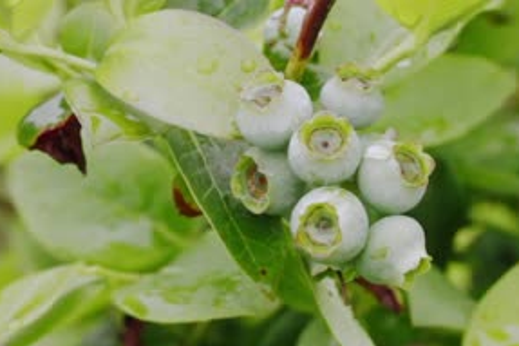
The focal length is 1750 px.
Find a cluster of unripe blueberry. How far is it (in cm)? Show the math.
Location: (333, 174)
Edge pixels: (254, 78), (415, 274)
Apparent size = sqrt((415 - 254)^2 + (274 - 78)^2) = 254 px
Actual size: about 3.7 cm
Depth = focal length * actual size / apparent size = 1750 * 3.7 / 254 = 25.5 cm
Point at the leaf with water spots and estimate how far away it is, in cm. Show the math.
Location: (181, 69)
Edge pixels: (103, 58), (270, 67)
Apparent size = sqrt((270 - 103)^2 + (67 - 58)^2) = 167 px
Actual size: about 2.5 cm
Depth = focal length * actual size / apparent size = 1750 * 2.5 / 167 = 26.2 cm
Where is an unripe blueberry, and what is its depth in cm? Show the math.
Location: (330, 225)
Edge pixels: (302, 196), (357, 254)
Apparent size = sqrt((357 - 302)^2 + (254 - 196)^2) = 80 px
Actual size: about 1.1 cm
Depth = focal length * actual size / apparent size = 1750 * 1.1 / 80 = 24.1 cm
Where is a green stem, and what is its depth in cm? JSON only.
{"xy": [38, 53], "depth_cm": 27.5}
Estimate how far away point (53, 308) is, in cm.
31.1
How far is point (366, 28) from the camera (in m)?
0.289
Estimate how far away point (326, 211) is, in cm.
25.1
